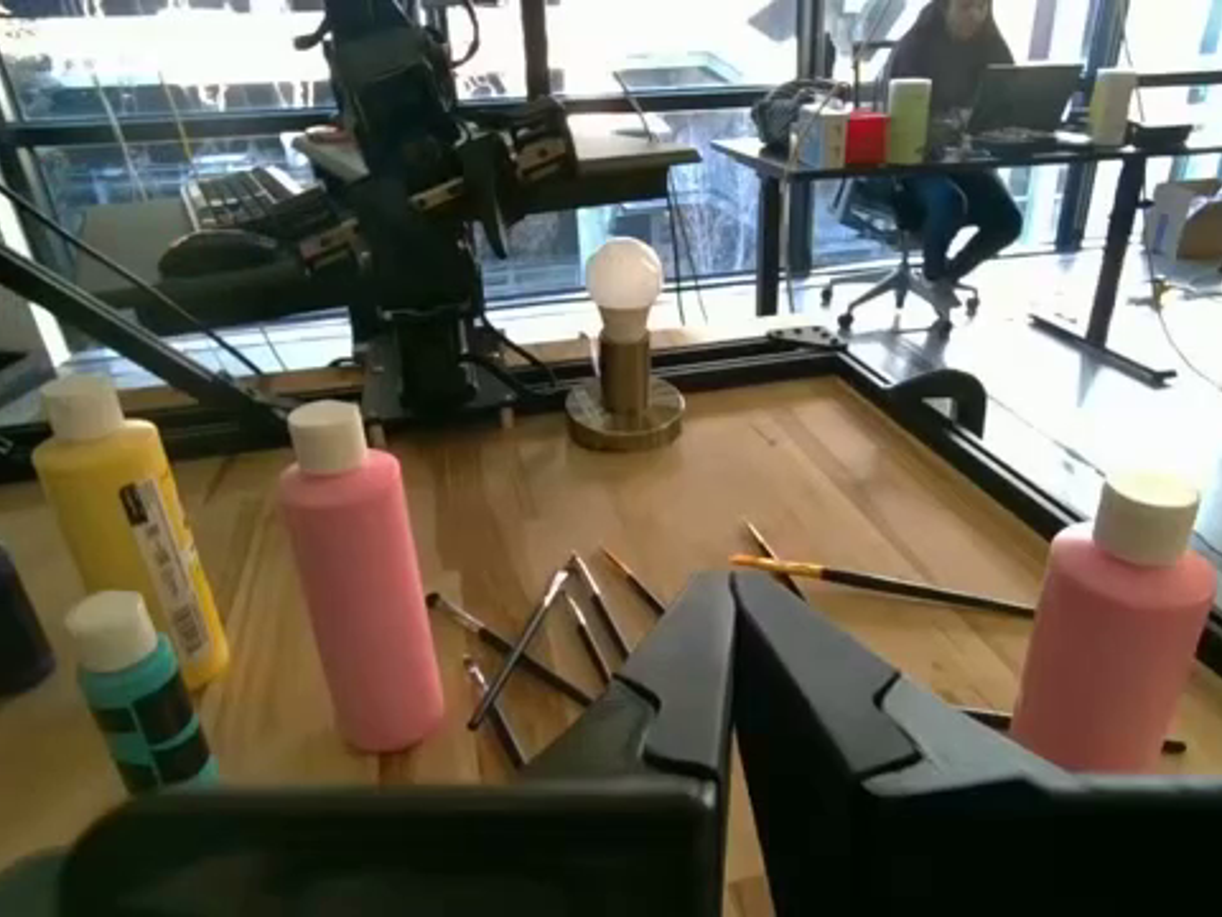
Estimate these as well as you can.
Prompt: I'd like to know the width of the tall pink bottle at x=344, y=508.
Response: 1.7 in

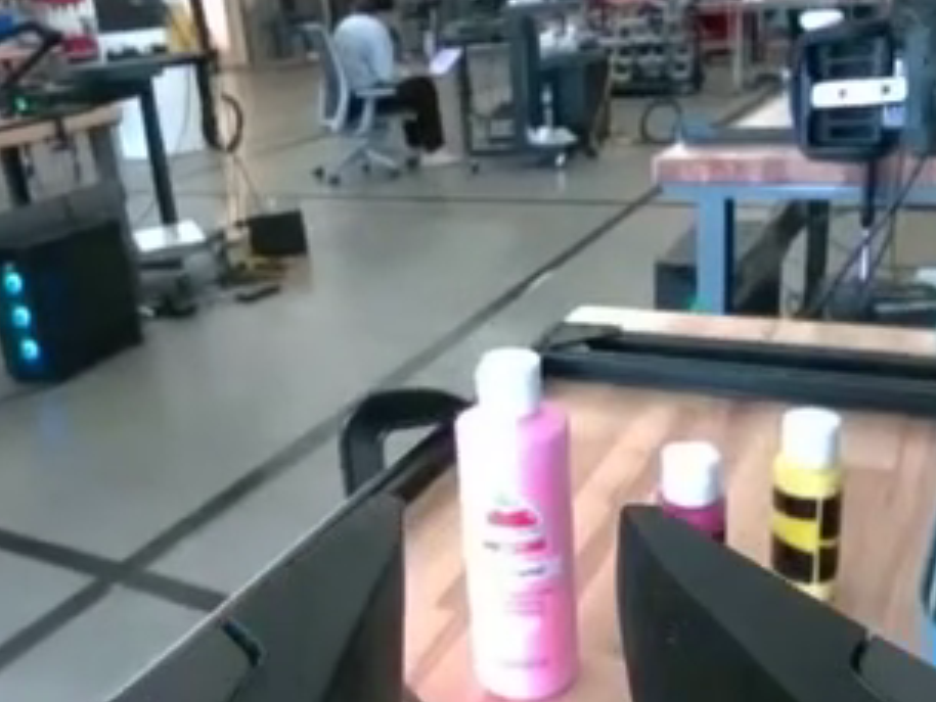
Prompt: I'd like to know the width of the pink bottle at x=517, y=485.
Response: 1.9 in

